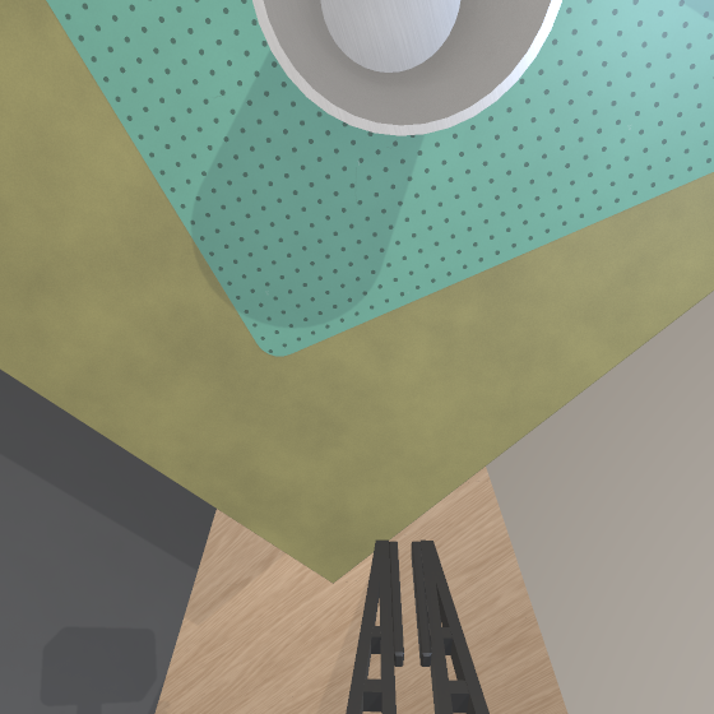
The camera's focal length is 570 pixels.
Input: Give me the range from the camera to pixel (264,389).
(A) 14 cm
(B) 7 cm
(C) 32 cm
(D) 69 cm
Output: (C) 32 cm
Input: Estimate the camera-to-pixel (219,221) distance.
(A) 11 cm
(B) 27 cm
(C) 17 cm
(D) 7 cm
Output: (B) 27 cm
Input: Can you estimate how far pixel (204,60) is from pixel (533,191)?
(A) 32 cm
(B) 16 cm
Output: (B) 16 cm
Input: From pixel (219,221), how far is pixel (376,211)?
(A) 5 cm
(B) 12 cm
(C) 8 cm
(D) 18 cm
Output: (C) 8 cm
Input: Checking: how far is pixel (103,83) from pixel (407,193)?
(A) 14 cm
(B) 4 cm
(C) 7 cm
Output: (A) 14 cm
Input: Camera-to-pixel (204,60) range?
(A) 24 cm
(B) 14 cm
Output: (A) 24 cm
